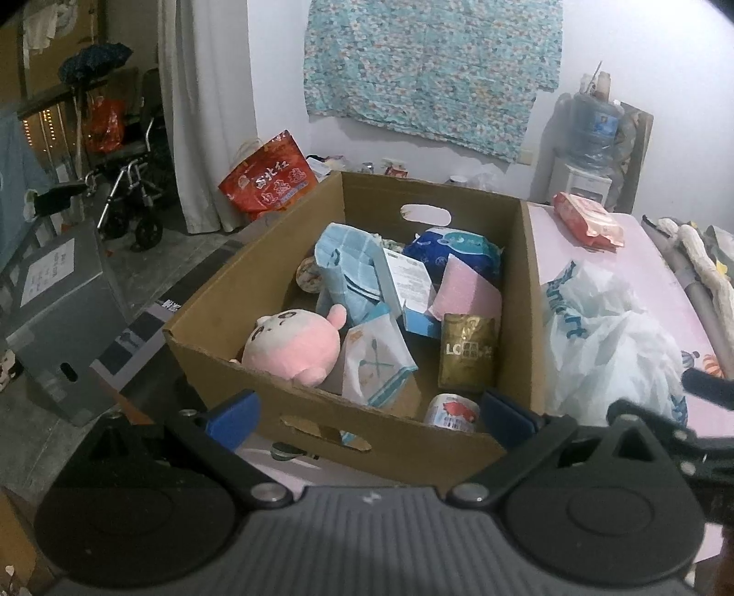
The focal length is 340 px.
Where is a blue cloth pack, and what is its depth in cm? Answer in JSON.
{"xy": [344, 271], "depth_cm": 37.2}
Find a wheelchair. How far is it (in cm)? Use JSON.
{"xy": [133, 202], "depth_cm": 146.2}
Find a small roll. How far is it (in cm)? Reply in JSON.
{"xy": [452, 411], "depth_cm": 26.1}
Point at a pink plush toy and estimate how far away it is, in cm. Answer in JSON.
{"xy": [289, 349], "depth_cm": 28.3}
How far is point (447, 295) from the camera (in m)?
0.36
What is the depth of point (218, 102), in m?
1.13
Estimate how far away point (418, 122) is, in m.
1.59
